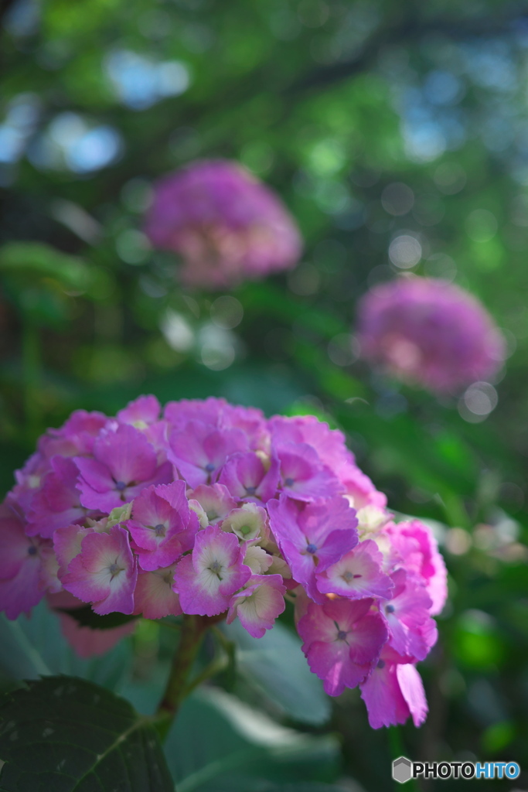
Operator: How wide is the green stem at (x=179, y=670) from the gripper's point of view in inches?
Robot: 0.3 inches
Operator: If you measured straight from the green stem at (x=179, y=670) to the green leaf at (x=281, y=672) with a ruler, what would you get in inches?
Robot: 3.5 inches
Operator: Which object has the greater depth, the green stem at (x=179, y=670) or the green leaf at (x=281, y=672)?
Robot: the green leaf
